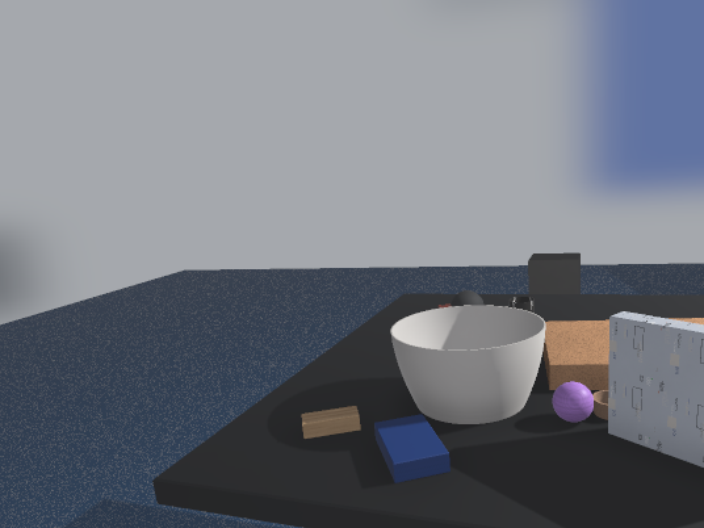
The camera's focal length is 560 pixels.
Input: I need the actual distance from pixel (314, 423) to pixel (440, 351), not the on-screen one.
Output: 16.1 cm.
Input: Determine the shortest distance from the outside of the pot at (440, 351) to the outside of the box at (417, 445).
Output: 2.0 cm.
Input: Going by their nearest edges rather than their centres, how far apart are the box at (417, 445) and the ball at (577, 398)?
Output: 13.6 cm.
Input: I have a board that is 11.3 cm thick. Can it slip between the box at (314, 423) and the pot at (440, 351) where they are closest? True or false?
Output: False.
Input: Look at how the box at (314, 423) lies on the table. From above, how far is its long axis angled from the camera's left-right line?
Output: 6 degrees.
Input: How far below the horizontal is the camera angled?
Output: 10 degrees.
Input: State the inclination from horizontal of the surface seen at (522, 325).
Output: 82 degrees.
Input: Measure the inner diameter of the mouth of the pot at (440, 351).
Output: 17.6 cm.
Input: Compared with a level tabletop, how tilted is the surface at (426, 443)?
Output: 0 degrees.
